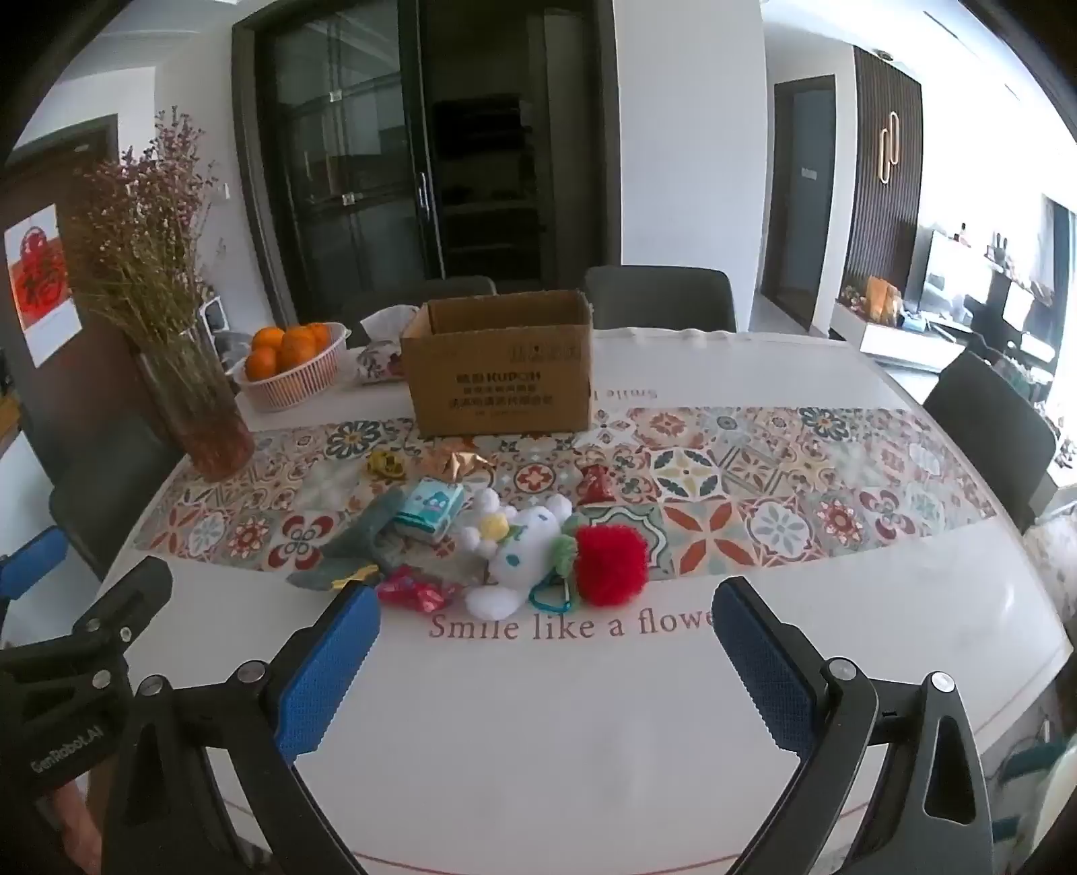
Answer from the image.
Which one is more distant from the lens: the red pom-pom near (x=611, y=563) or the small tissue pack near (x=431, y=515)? the small tissue pack
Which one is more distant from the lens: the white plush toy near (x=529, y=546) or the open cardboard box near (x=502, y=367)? the open cardboard box
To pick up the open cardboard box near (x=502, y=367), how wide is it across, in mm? 233 mm
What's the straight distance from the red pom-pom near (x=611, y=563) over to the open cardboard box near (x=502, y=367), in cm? 27.2 cm
